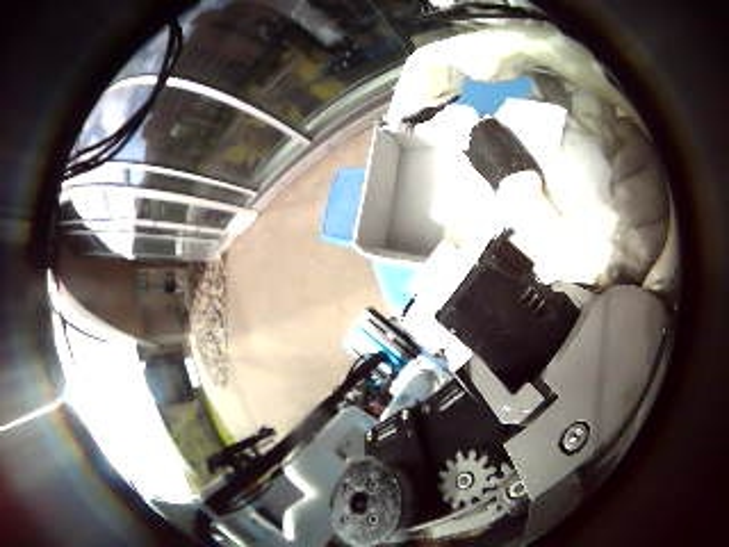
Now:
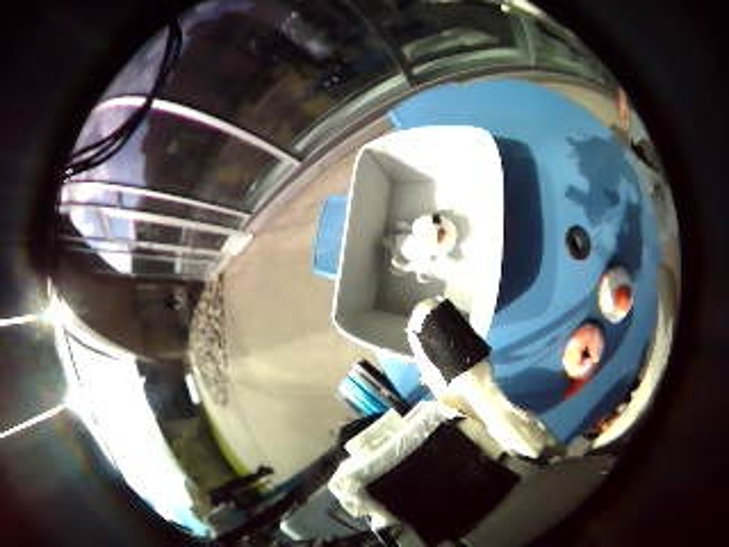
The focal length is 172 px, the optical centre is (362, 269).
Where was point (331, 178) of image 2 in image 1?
[340, 157]
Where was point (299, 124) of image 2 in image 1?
[308, 105]
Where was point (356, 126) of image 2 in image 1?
[366, 108]
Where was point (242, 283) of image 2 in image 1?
[246, 262]
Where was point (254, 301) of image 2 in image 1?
[257, 278]
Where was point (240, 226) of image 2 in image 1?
[246, 204]
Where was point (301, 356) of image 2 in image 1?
[304, 330]
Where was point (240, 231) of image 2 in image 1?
[245, 209]
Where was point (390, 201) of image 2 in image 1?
[400, 164]
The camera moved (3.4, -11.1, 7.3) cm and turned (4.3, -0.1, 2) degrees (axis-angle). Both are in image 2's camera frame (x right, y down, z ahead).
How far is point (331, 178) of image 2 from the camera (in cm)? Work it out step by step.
Same point in image 1: (340, 157)
Lens distortion: too large to triangulate
Depth by eye ≈ 160.2 cm
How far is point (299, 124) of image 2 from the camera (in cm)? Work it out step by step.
Same point in image 1: (308, 105)
Lens distortion: too large to triangulate
Depth by eye ≈ 126.2 cm
